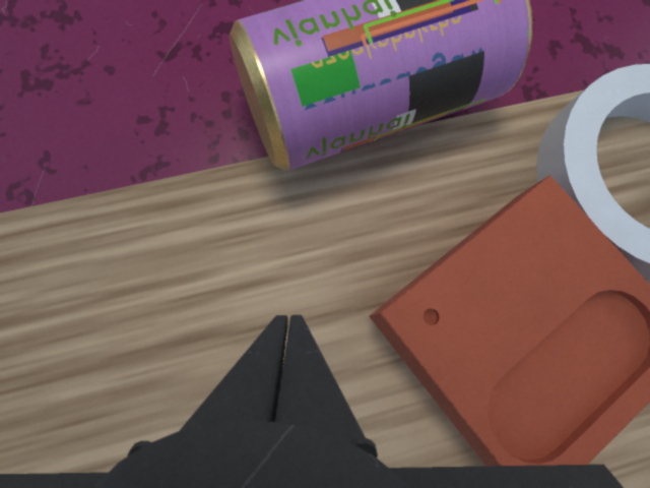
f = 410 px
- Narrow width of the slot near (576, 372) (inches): 1.4 inches
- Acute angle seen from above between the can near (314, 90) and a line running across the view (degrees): 22 degrees
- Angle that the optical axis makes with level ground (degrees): 77 degrees
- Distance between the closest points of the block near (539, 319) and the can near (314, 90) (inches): 1.8 inches
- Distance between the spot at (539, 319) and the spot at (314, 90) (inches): 5.2 inches
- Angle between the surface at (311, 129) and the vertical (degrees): 29 degrees
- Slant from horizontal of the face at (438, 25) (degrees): 21 degrees
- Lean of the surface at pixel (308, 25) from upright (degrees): 83 degrees
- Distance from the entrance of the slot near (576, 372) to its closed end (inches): 0.2 inches
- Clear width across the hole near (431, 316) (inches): 0.3 inches
